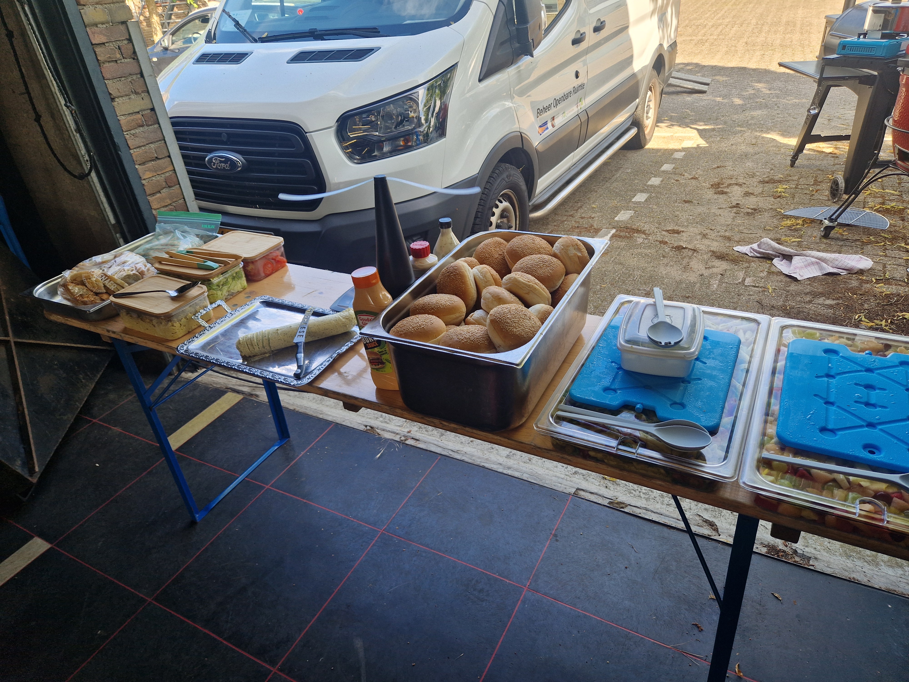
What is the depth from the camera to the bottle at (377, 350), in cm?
125.7
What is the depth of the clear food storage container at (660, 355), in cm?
117.5
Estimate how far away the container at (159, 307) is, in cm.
165.3
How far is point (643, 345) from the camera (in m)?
1.141
